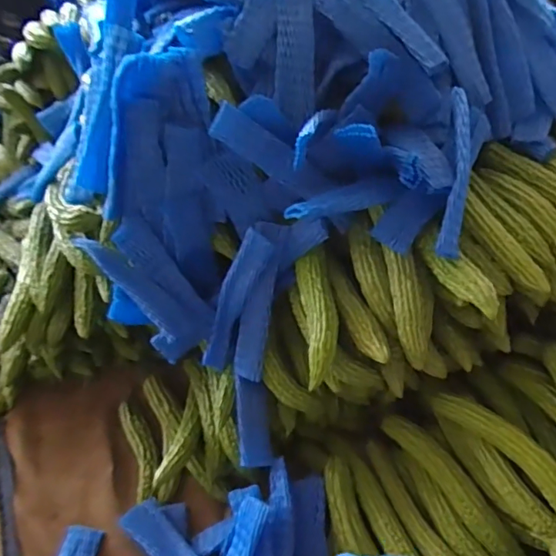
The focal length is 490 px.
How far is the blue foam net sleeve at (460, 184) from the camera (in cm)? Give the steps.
Opposite edges: (464, 91), (447, 258)
Actual size ≈ 22.1 cm
Size in the image = sqrt((464 - 447)^2 + (258 - 91)^2) = 168 px
Depth = focal length * actual size / size in the image = 490 * 22.1 / 168 = 64.5 cm
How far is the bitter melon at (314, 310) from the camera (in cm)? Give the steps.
Opposite edges: (309, 252), (324, 381)
Actual size ≈ 18.5 cm
Size in the image = sqrt((324 - 309)^2 + (381 - 252)^2) = 130 px
Depth = focal length * actual size / size in the image = 490 * 18.5 / 130 = 69.7 cm
